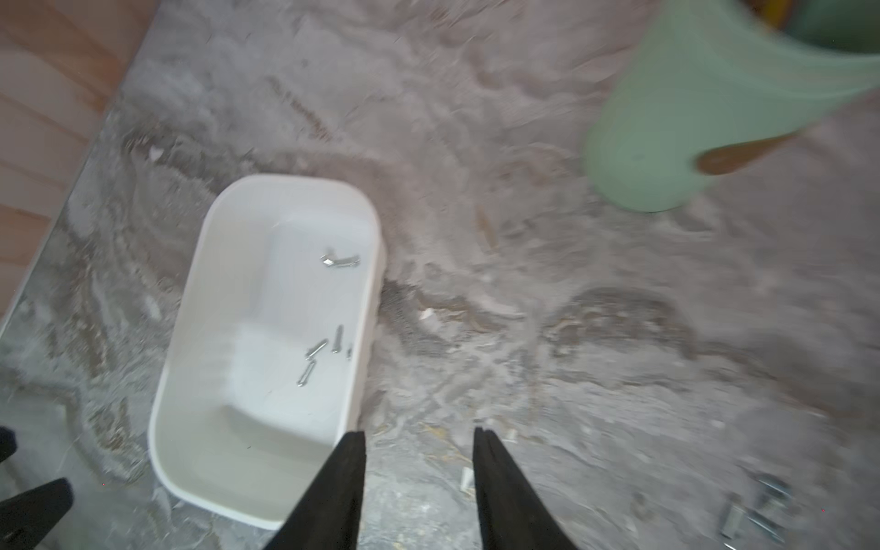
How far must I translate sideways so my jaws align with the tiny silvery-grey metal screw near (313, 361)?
10.6 cm left.
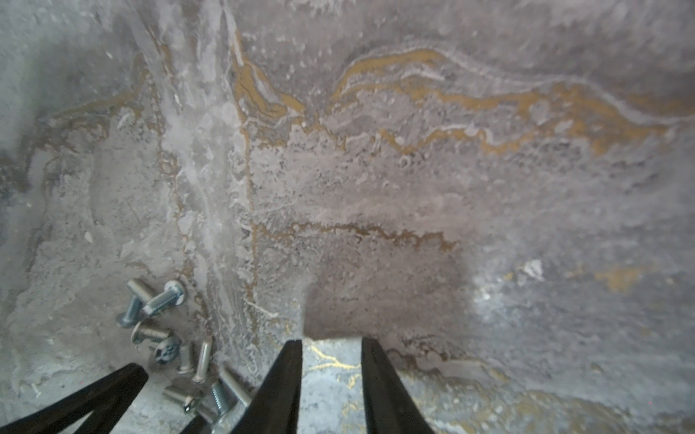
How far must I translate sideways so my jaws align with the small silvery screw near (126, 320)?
11.2 cm left.
